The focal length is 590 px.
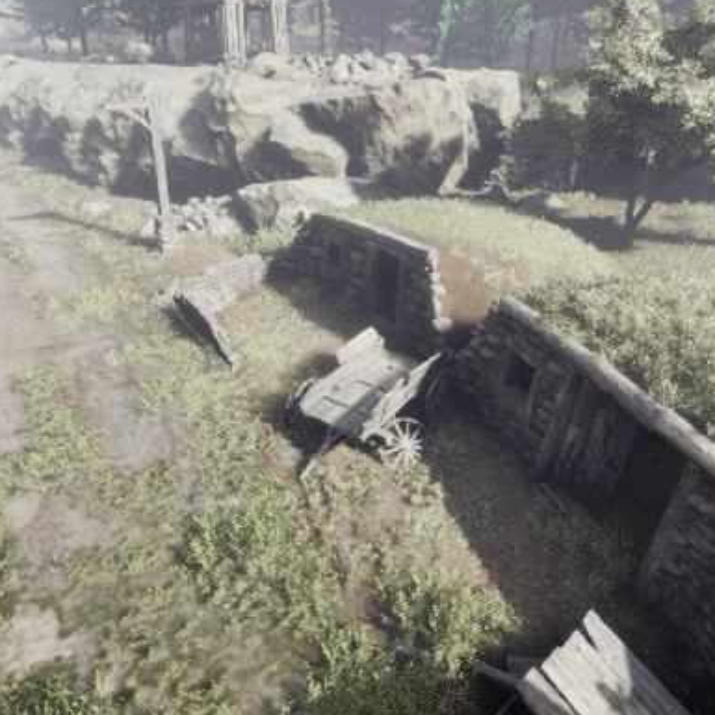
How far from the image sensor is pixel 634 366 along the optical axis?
377 inches

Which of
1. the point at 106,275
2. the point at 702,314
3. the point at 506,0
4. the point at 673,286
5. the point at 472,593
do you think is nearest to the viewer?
the point at 472,593

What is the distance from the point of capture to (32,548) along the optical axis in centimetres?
960

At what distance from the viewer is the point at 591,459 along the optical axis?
1066cm

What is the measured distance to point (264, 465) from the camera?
1149 cm

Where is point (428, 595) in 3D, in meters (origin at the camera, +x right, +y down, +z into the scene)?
(1.09, 3.52, 9.27)

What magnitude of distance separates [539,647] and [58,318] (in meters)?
13.2

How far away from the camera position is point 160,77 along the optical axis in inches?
954

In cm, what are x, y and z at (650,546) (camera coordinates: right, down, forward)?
(444, 281, 908)

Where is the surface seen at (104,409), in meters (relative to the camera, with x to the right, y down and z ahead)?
(-5.10, 0.99, 12.44)

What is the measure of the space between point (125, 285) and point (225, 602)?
1114 centimetres

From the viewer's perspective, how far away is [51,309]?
1578 cm

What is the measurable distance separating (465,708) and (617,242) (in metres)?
15.2

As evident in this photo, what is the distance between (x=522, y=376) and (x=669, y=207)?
11984mm

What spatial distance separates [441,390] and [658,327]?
453 cm

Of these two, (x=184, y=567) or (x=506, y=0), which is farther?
(x=506, y=0)

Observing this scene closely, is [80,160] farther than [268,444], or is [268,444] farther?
[80,160]

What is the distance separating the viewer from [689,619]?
28.2 feet

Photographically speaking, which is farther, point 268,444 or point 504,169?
point 504,169

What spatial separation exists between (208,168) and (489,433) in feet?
51.3

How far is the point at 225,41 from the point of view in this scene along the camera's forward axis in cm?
2601

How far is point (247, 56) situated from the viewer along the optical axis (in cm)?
3010

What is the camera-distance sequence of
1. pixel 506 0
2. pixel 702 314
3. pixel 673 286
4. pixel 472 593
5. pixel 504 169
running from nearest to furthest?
pixel 472 593, pixel 702 314, pixel 673 286, pixel 504 169, pixel 506 0
